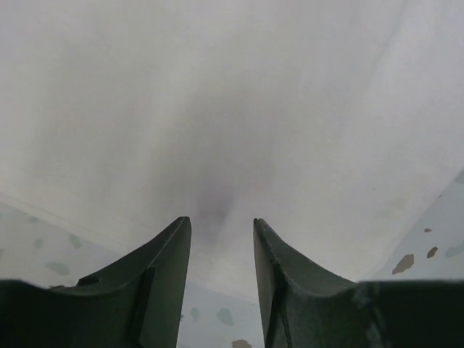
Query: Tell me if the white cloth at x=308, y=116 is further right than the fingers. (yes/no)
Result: Yes.
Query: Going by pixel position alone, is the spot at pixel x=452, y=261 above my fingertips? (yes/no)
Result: No.
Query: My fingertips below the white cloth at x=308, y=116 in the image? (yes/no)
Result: Yes.
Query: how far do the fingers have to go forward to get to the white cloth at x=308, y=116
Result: 6.4 cm.
